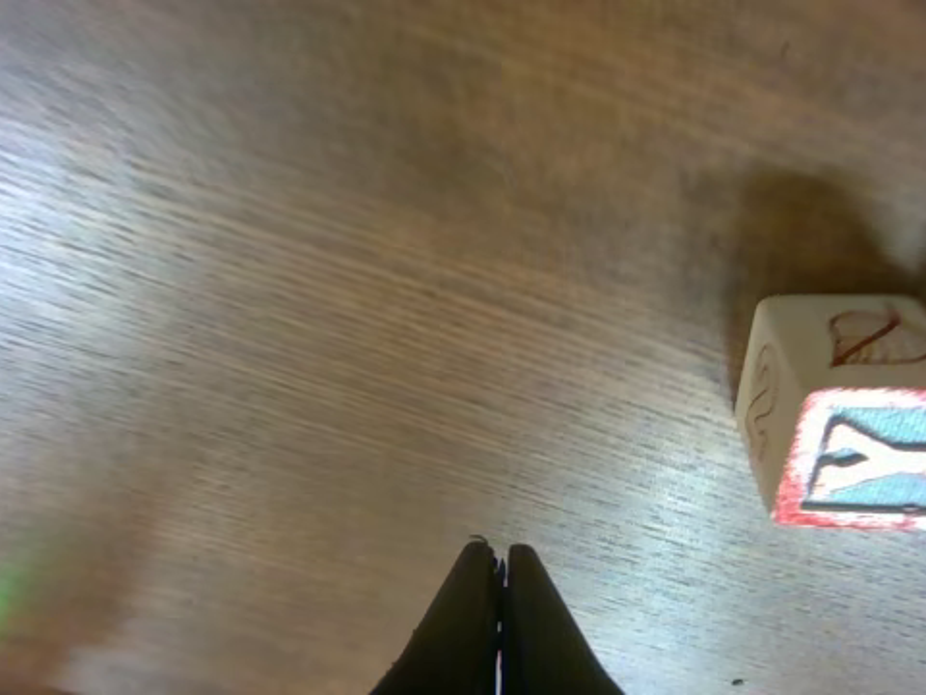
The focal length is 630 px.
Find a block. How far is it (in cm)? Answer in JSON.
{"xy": [872, 408], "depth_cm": 9.8}
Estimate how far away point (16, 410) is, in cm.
15.8
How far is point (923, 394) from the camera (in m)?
0.10
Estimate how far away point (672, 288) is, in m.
0.12
